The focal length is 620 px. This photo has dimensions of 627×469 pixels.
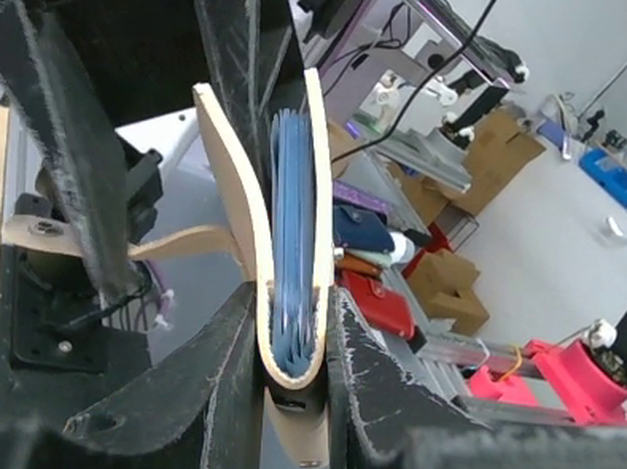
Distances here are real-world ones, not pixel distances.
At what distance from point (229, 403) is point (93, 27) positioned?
0.458 ft

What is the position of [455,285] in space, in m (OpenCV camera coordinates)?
(0.675, 0.238, 2.941)

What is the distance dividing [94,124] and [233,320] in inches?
3.83

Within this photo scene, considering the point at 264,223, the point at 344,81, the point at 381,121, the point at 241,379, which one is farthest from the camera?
the point at 381,121

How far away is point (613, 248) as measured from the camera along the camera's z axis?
263.2 centimetres

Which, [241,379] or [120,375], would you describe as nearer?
[241,379]

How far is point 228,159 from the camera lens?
0.454 feet

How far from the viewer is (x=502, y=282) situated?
297.3 cm

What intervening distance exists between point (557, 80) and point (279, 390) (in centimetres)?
316.7

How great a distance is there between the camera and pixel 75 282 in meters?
0.511

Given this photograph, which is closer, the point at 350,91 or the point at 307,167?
the point at 307,167

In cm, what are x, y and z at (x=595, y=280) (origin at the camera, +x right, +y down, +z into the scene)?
(121.7, 19.7, 264.7)

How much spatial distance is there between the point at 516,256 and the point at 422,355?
89.86 inches

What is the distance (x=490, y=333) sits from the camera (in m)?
2.949

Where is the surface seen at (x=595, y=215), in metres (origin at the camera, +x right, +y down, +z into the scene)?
(1.259, -0.086, 2.723)

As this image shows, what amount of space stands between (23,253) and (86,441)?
505mm

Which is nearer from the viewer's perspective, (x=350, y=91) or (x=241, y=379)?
(x=241, y=379)

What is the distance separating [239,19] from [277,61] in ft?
0.103

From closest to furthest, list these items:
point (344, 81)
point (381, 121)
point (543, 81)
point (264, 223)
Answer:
point (264, 223)
point (344, 81)
point (381, 121)
point (543, 81)

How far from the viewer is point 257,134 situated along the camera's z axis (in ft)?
0.510

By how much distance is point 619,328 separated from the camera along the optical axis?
0.932m

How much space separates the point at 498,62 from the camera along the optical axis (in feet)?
2.445

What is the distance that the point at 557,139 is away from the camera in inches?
115.69
